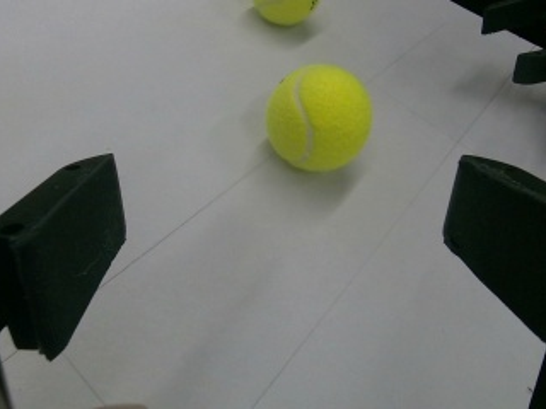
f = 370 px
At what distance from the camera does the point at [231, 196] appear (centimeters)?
22.8cm

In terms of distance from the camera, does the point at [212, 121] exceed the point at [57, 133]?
Yes

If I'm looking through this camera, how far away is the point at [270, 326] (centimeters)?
18.9cm

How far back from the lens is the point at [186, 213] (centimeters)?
21.3cm

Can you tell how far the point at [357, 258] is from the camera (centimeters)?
22.4cm

